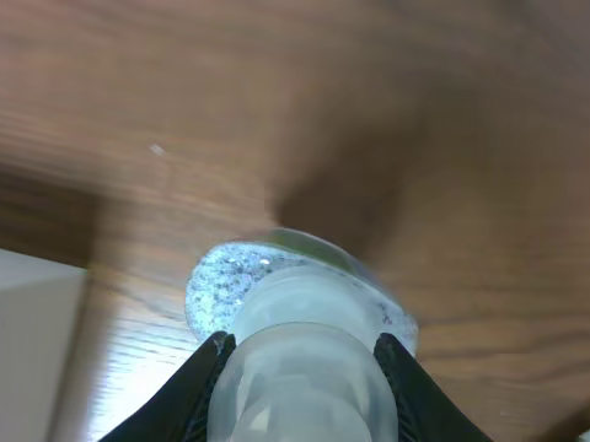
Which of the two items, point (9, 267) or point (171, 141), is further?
point (171, 141)

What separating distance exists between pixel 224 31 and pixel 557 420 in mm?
354

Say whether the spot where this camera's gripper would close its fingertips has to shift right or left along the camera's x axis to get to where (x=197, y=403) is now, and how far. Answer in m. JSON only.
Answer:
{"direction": "left", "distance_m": 0.017}

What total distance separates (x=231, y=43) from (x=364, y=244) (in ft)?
0.547

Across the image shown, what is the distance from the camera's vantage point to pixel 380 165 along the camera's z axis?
0.274m

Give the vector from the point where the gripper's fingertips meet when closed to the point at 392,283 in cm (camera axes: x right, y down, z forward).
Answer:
(6.6, 0.8, 17.8)

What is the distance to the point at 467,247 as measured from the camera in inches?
10.73

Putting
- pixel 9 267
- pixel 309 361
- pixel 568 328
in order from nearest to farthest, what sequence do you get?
1. pixel 309 361
2. pixel 9 267
3. pixel 568 328

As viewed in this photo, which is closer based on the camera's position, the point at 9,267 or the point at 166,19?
the point at 9,267

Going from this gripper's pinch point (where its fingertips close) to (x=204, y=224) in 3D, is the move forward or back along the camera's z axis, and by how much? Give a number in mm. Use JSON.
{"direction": "forward", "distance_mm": 179}

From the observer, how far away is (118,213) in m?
0.275

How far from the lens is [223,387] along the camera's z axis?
0.075m

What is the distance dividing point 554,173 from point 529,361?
13.1cm

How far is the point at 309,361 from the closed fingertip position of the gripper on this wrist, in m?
0.023

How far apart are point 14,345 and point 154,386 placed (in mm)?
94

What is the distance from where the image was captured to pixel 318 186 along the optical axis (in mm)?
274

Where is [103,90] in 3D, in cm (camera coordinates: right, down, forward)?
(-13.2, -9.1, 27.6)

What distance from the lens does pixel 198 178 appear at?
0.901 feet

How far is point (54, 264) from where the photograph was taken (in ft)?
0.870

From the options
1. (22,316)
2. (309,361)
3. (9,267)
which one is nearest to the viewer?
(309,361)

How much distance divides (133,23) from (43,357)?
0.226 meters

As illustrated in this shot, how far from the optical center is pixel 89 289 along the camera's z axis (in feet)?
0.899

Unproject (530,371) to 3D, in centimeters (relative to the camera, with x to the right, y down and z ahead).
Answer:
(16.2, 10.4, 27.1)

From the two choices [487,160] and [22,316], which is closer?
[22,316]

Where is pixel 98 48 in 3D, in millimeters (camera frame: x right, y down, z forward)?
(-136, -120, 276)

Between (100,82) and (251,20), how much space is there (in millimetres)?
113

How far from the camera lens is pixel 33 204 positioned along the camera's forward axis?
0.903ft
